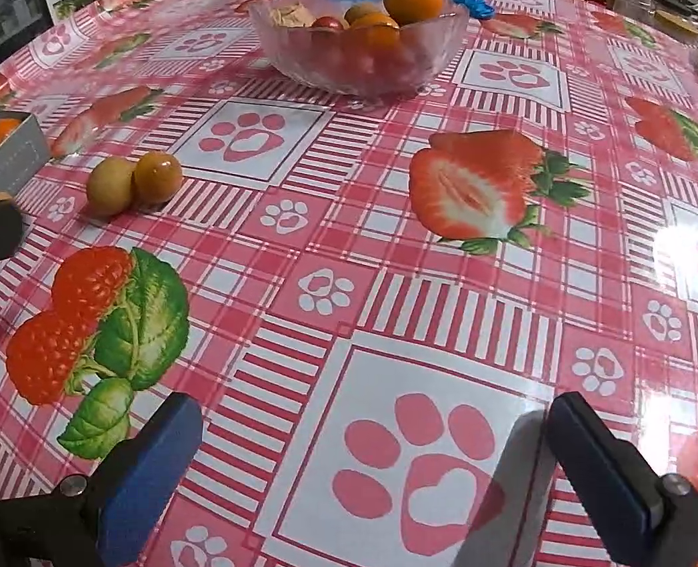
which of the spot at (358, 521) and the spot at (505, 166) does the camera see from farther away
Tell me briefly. The spot at (505, 166) is the farther one.
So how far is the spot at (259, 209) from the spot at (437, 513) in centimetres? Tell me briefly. Looks like 13 cm.
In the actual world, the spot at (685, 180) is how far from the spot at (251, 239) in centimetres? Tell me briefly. Roughly 24 cm in a straight line.
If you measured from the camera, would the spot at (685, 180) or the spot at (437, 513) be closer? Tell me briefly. The spot at (437, 513), I think.
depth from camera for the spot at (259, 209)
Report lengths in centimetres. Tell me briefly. About 17 cm.
